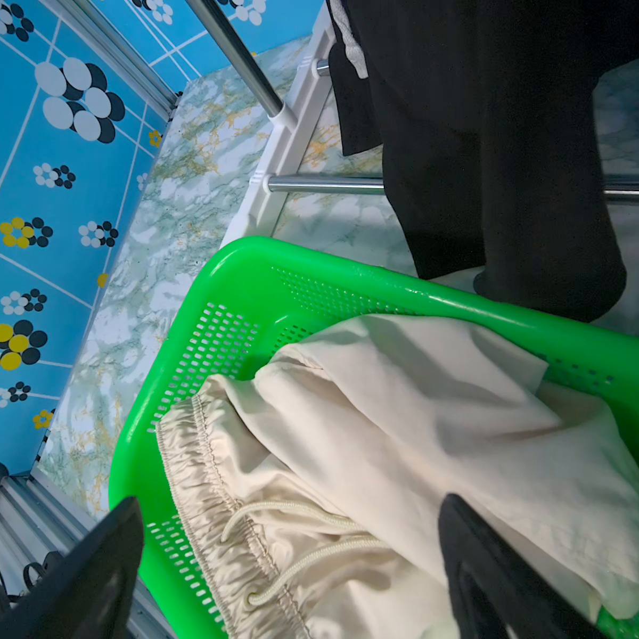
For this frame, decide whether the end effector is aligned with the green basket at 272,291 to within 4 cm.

No.

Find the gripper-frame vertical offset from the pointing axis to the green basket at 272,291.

5.4 cm down.

